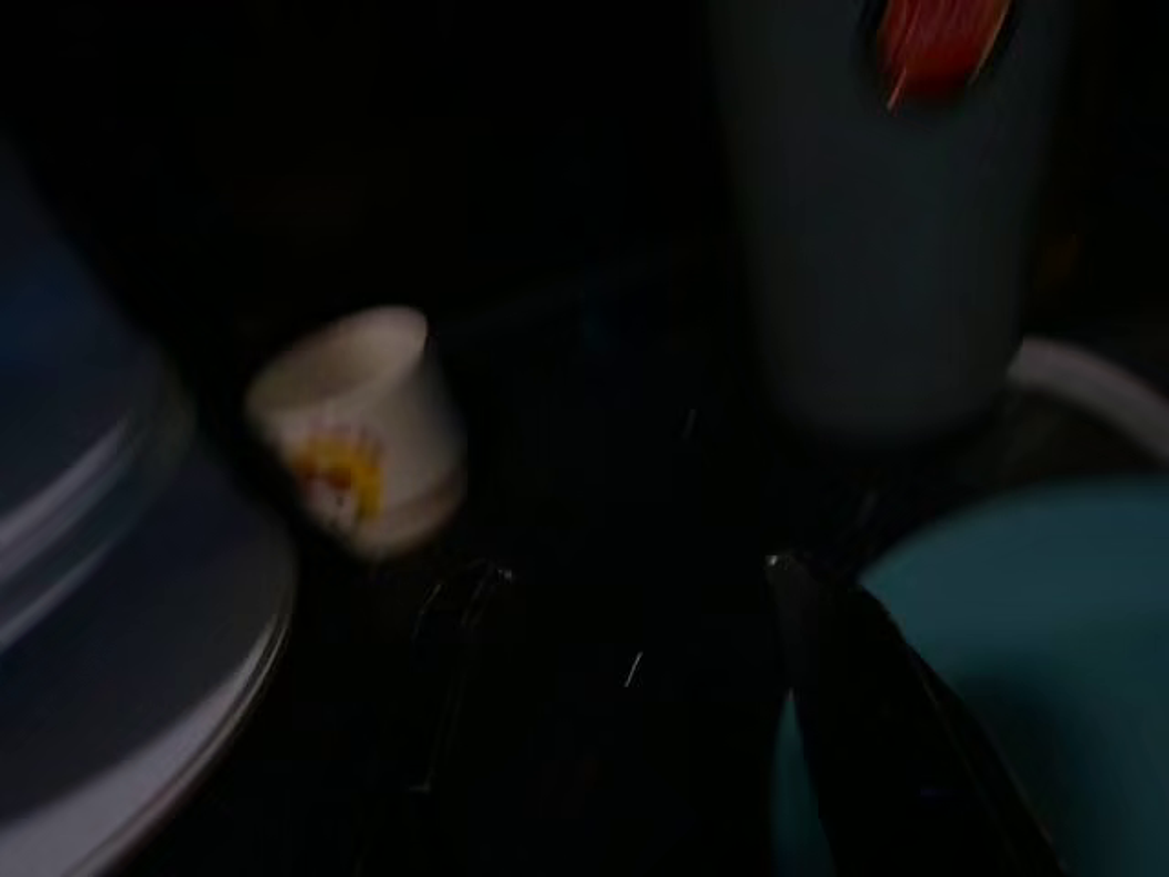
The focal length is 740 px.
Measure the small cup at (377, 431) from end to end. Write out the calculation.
Actual span: about 10.8 cm
Endpoints: (316, 335), (438, 528)
Apparent span = sqrt((438 - 316)^2 + (528 - 335)^2) = 228 px
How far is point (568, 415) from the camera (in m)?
0.391
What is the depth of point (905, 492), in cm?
29.6
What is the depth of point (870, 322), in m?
0.277
